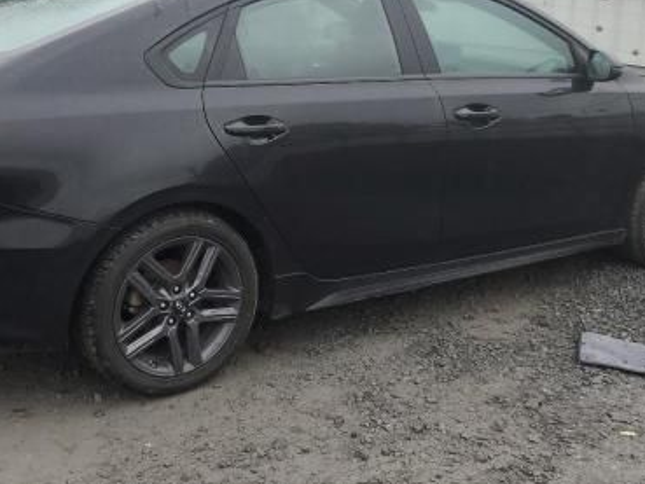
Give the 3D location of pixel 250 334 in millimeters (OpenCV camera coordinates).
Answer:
(-316, 404, 4102)

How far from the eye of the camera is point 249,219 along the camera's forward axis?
3.49 m

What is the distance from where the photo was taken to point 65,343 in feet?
10.6

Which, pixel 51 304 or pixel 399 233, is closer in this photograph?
pixel 51 304

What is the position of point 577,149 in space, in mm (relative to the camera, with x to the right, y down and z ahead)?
(1188, -438, 4469)

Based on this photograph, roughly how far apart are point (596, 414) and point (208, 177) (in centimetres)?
169

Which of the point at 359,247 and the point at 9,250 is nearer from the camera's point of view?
the point at 9,250

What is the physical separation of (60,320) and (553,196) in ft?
7.85

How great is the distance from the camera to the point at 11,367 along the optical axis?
3644 millimetres

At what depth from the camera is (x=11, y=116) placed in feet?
9.72

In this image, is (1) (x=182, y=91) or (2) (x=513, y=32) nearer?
(1) (x=182, y=91)

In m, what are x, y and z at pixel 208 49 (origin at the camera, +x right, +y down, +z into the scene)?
(-0.43, -0.72, 3.45)

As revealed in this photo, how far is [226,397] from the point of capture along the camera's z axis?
356 cm

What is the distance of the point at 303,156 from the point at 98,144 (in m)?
0.84

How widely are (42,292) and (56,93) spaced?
2.22ft

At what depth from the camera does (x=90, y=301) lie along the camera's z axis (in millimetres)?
3202

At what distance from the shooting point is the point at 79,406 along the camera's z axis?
11.2ft

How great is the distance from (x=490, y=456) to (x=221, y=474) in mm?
924

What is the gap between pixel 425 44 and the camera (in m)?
4.02

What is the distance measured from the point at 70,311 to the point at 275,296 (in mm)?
856

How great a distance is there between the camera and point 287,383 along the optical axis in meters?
3.70
